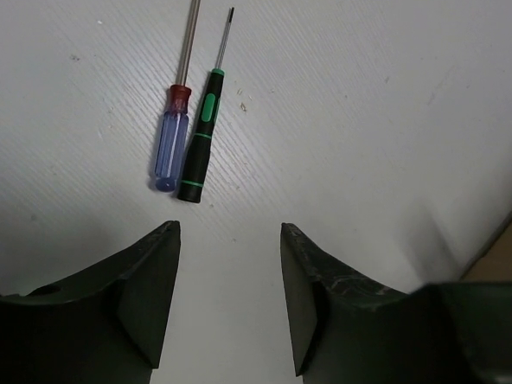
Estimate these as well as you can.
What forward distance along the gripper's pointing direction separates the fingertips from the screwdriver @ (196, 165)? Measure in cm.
8.4 centimeters forward.

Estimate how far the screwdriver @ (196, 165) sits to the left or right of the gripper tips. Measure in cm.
It comes to 2.6 centimeters left.

